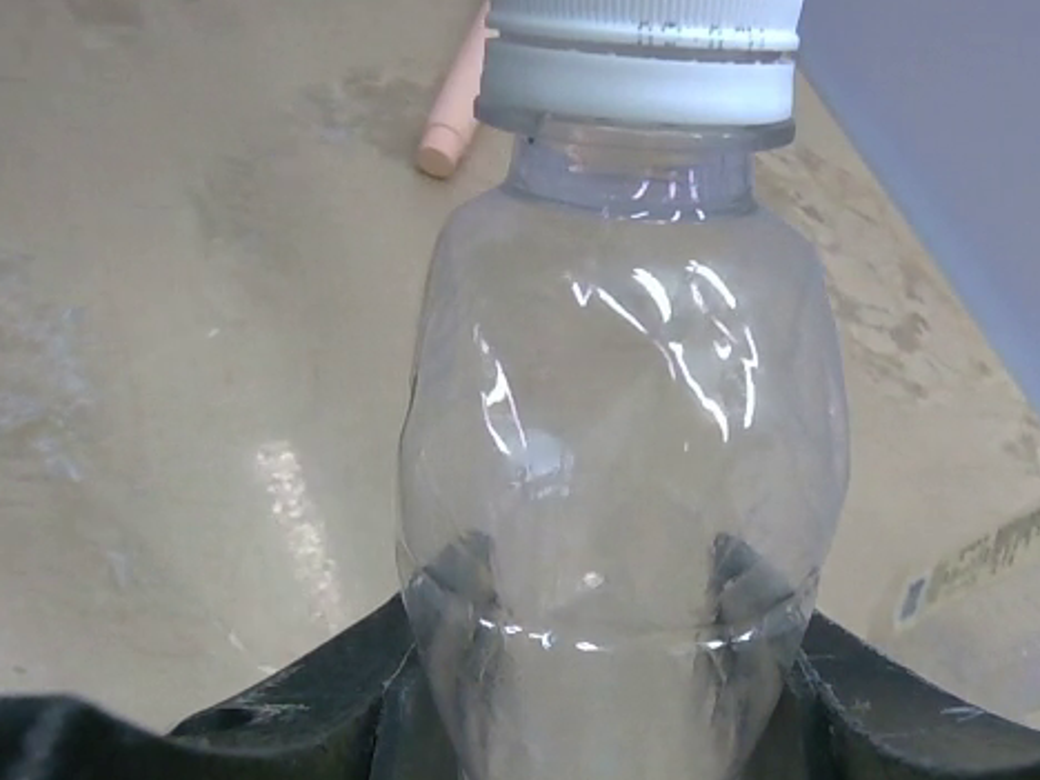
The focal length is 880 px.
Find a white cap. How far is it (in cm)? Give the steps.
Location: (636, 14)
Opposite edges: (490, 15), (798, 15)
Size in pixels = 798 − 490 = 308 px
Physical size ≈ 2.7 cm
Distance = focal length × physical size ÷ size in pixels = 880 × 2.7 ÷ 308 = 7.7 cm
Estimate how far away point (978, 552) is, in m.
0.463
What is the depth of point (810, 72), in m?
0.814
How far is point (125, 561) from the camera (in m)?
0.401
